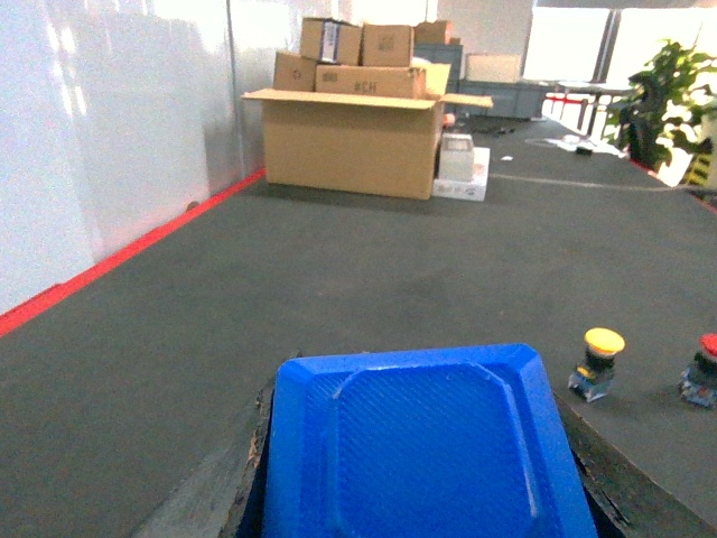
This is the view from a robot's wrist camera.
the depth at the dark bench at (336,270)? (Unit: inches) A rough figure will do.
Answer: 32in
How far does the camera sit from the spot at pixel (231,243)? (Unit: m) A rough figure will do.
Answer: 0.90m
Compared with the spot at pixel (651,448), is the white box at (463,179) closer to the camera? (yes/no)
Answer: no
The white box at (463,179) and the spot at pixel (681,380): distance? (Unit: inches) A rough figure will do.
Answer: 31in
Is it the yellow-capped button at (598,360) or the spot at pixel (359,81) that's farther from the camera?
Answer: the spot at pixel (359,81)
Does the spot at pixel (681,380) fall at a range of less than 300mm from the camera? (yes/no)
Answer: no
